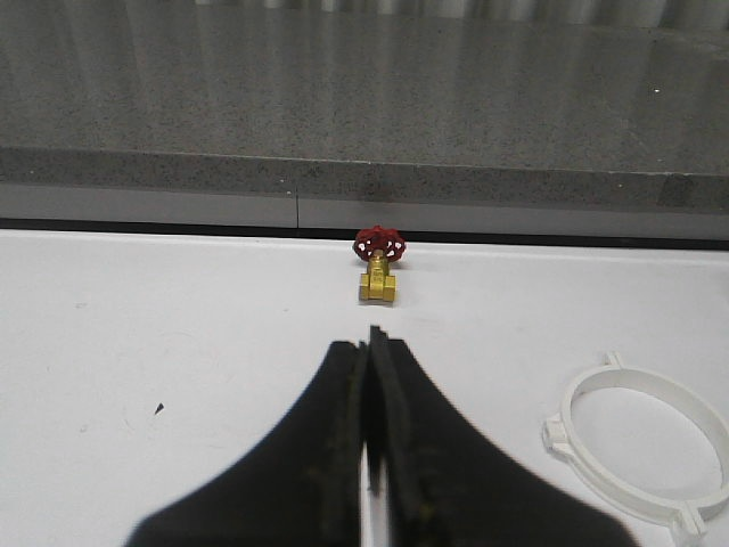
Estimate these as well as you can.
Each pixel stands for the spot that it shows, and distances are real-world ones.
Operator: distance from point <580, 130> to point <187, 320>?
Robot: 46.8 cm
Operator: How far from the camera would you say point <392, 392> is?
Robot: 9.5 cm
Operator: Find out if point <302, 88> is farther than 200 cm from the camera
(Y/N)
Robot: N
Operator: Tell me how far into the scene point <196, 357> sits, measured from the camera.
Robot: 46.5 cm
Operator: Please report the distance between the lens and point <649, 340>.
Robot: 50.1 cm
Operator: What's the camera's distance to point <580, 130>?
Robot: 63.6 cm
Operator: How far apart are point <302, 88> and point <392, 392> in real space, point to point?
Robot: 67.0 cm
